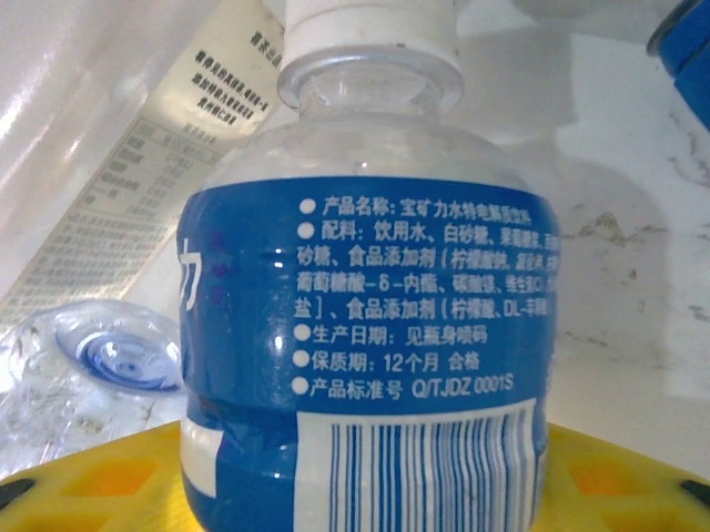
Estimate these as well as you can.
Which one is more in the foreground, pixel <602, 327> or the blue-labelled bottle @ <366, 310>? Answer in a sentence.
Between pixel <602, 327> and the blue-labelled bottle @ <366, 310>, the one more in the foreground is the blue-labelled bottle @ <366, 310>.
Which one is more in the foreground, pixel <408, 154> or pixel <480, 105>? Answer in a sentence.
Between pixel <408, 154> and pixel <480, 105>, the one more in the foreground is pixel <408, 154>.
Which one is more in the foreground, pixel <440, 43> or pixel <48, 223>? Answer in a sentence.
Between pixel <440, 43> and pixel <48, 223>, the one more in the foreground is pixel <440, 43>.
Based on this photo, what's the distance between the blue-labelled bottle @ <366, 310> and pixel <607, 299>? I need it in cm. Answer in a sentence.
A straight line from the blue-labelled bottle @ <366, 310> to pixel <607, 299> would be 7.6 cm long.
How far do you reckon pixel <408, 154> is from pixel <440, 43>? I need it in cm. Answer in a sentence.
The segment joining pixel <408, 154> and pixel <440, 43> has a length of 2.4 cm.
